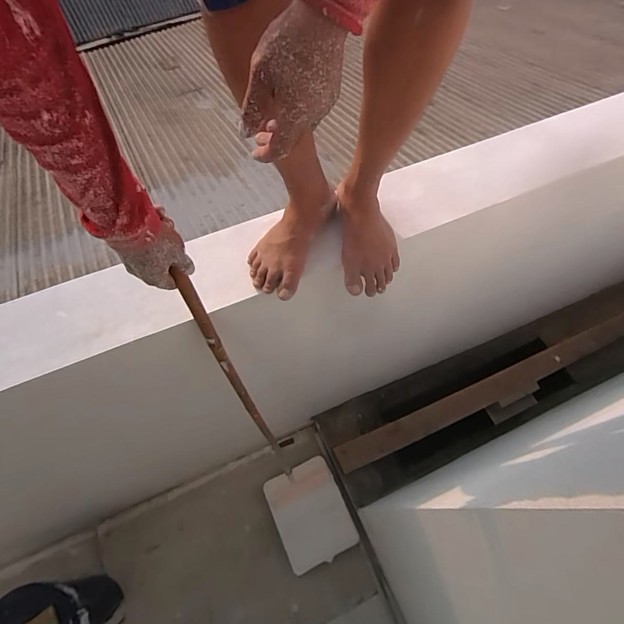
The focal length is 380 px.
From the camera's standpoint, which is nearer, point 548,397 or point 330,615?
point 330,615

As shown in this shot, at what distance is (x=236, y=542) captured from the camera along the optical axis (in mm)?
1546

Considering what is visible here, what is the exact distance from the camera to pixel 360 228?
2.009 feet

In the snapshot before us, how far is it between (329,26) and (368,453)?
60.08 inches

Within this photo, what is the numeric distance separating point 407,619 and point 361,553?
26.4 centimetres

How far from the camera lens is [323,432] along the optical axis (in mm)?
1665

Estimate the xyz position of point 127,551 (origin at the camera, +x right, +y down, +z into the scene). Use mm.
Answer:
(-752, 976, 1526)

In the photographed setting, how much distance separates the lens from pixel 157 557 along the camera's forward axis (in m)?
1.518

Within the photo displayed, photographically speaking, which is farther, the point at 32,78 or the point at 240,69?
the point at 240,69

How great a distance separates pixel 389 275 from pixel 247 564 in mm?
1432

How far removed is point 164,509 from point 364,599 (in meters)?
0.892

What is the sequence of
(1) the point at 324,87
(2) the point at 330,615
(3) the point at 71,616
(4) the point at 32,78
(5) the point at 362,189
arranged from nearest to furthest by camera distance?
(4) the point at 32,78 < (1) the point at 324,87 < (5) the point at 362,189 < (3) the point at 71,616 < (2) the point at 330,615

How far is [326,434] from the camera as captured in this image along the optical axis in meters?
1.643

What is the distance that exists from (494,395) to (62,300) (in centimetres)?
180.0

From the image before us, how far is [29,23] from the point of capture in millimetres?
257

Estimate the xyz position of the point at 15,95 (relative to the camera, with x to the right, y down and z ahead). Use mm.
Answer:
(-217, -158, 274)

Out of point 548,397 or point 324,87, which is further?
point 548,397

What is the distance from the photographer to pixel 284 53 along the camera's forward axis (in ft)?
1.011

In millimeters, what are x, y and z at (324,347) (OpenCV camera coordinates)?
(31, 91, 955)

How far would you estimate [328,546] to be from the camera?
4.877 ft

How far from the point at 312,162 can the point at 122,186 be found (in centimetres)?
33.2

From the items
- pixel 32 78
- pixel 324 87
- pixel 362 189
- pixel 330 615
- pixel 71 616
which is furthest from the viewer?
pixel 330 615

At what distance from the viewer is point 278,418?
4.334 ft
